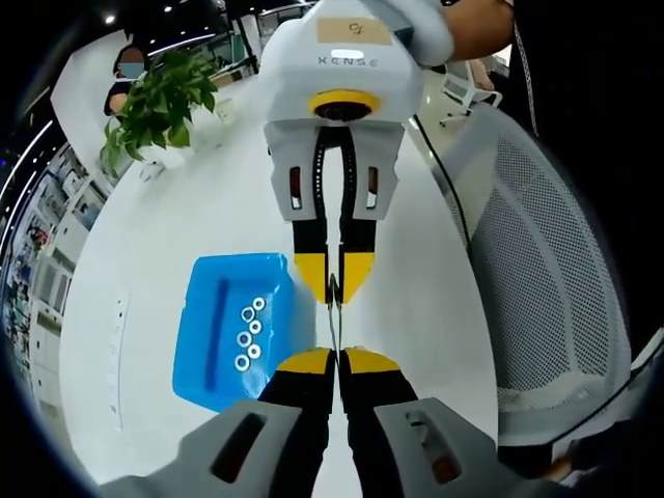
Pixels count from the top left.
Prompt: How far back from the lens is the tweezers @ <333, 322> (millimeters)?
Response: 229

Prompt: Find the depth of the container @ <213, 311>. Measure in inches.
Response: 9.4

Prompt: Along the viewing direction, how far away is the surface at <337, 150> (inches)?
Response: 15.8

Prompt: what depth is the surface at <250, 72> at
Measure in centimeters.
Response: 123.3

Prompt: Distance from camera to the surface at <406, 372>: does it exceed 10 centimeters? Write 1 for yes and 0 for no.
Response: 1

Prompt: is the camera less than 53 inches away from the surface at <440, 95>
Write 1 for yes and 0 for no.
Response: 0

